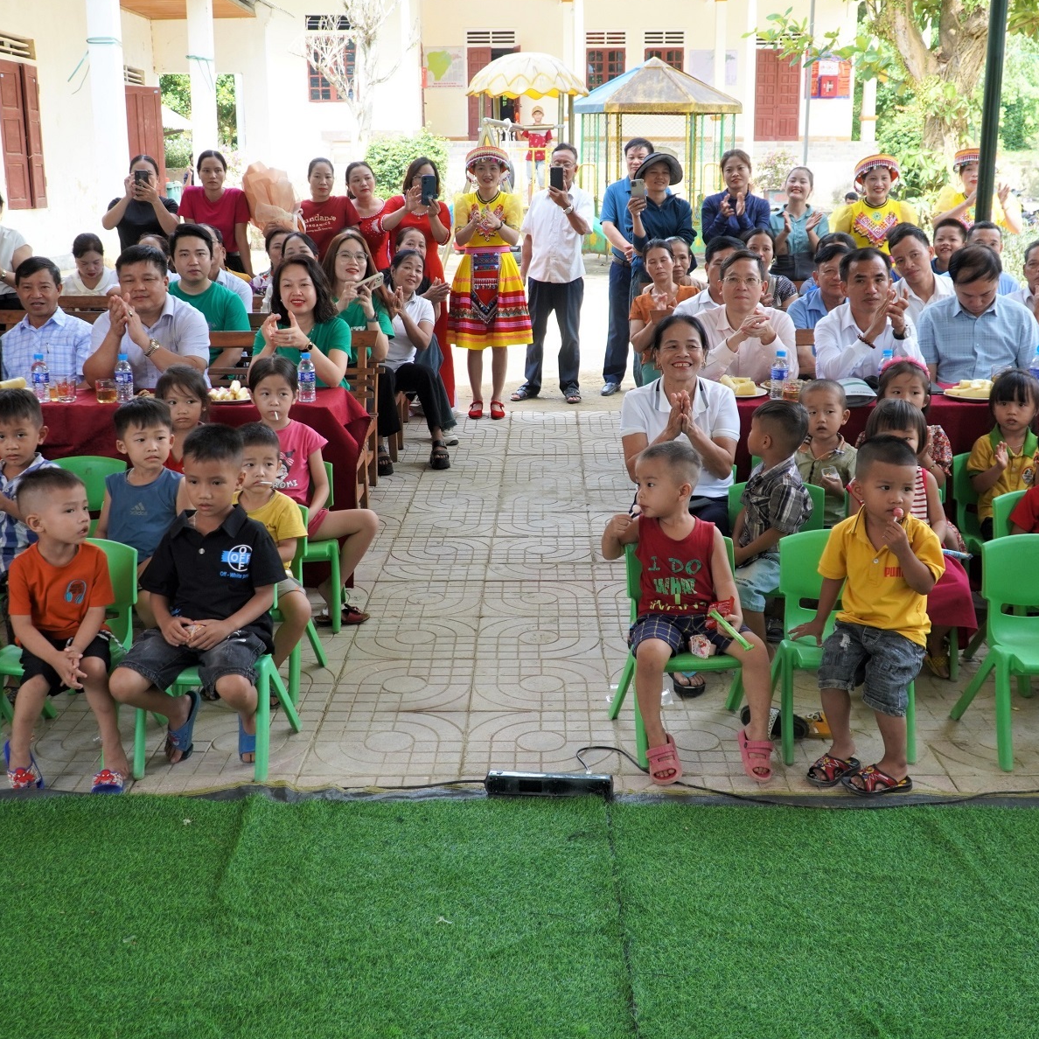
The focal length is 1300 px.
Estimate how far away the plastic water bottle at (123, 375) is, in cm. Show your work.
Endpoints: (122, 352), (125, 403)
Physical size ~ 20.7 cm
Apparent size = sqrt((125 - 122)**2 + (403 - 352)**2) = 51 px
Depth = focal length * physical size / apparent size = 1300 * 20.7 / 51 = 527.6 cm
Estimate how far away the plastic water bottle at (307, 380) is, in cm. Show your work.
Endpoints: (306, 350), (306, 403)
Physical size ~ 22.1 cm
Apparent size = 403 - 350 = 53 px
Depth = focal length * physical size / apparent size = 1300 * 22.1 / 53 = 542.1 cm
